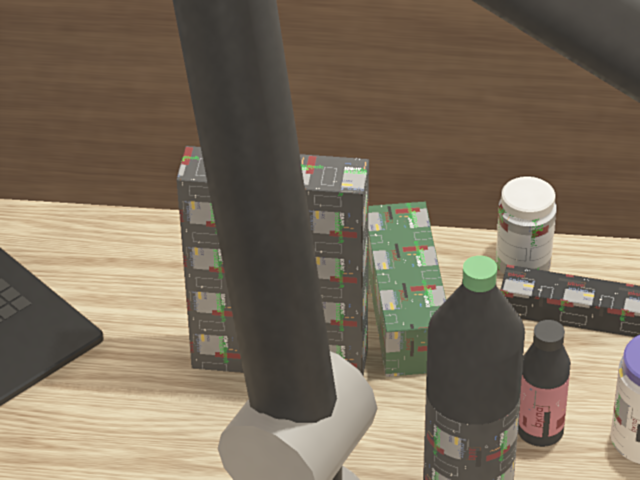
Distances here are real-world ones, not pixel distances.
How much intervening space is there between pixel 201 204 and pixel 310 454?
30.0cm

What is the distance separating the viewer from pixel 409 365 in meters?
2.12

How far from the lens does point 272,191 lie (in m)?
1.66

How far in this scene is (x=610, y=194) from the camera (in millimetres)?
2635

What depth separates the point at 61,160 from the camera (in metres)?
2.70

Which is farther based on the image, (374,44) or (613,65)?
(374,44)

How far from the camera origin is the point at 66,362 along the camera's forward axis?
2.14 meters

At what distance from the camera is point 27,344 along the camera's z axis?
2.15m

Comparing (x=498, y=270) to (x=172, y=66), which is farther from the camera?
(x=172, y=66)

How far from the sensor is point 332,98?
2578 millimetres

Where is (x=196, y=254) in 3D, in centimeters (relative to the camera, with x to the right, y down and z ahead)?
(-12.2, 1.4, 203.0)

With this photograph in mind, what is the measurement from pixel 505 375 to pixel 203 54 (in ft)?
1.48

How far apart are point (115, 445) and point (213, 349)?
144 mm

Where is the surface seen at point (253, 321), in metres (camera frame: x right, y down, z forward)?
(-0.057, 0.070, 1.753)

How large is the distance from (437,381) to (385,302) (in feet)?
0.88

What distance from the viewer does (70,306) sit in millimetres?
2197

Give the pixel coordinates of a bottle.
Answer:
(473, 381)

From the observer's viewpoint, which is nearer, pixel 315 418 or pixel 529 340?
pixel 315 418
